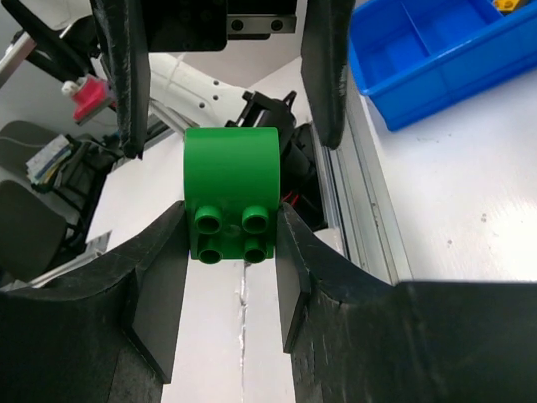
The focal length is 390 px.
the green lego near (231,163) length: 2 in
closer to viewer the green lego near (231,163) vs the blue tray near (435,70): The green lego
